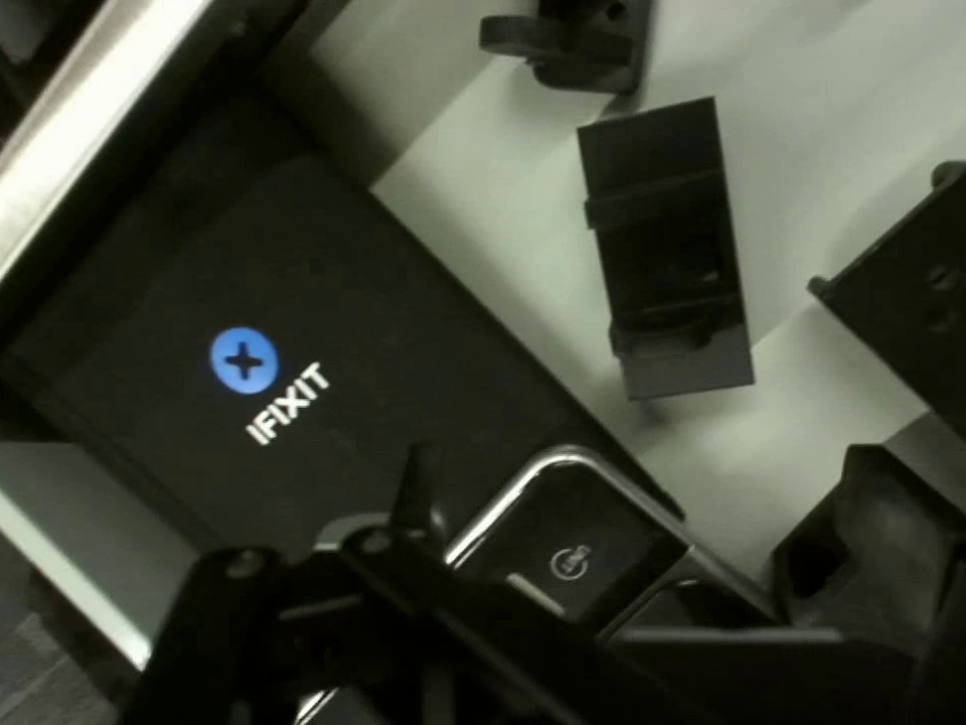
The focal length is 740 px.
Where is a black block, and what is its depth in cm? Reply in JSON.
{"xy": [670, 252], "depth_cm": 19.3}
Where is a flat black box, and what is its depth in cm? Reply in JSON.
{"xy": [291, 302], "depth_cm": 21.8}
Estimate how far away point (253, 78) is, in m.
0.211
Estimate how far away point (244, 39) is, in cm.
19.7
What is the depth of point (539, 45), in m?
0.186
